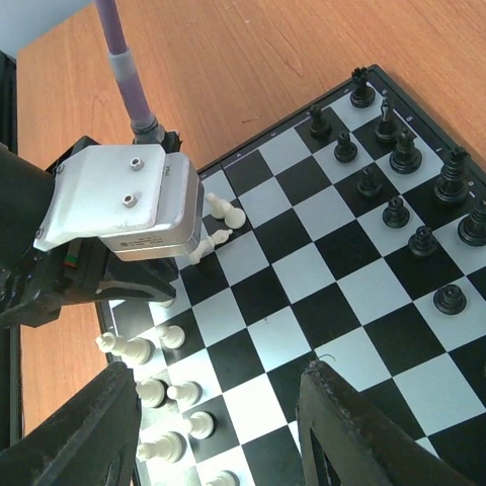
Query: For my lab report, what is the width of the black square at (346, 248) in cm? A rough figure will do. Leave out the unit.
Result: 3
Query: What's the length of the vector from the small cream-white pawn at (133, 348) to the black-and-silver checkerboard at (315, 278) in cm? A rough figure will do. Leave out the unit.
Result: 13
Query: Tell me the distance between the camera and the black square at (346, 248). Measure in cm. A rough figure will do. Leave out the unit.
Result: 25
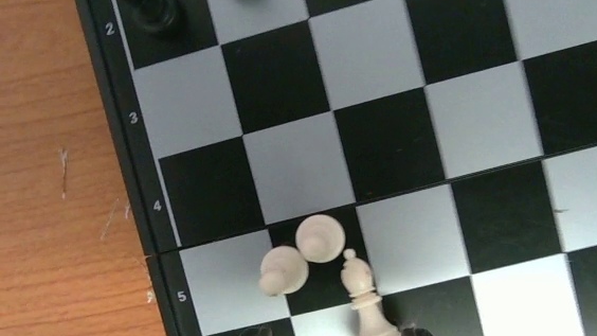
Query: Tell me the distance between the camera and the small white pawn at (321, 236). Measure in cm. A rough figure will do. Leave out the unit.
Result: 13
